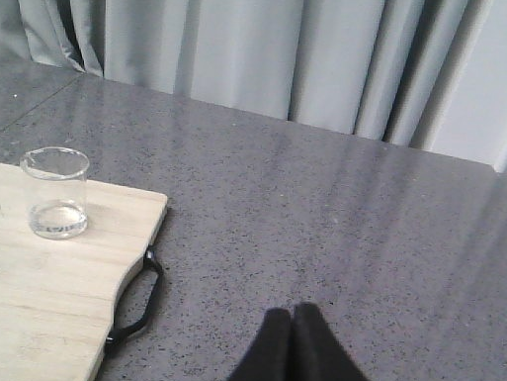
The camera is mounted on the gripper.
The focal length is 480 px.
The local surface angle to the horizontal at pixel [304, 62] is 87 degrees.
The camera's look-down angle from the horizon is 30 degrees.
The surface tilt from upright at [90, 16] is 3 degrees.
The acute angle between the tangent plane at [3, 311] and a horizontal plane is 1 degree.
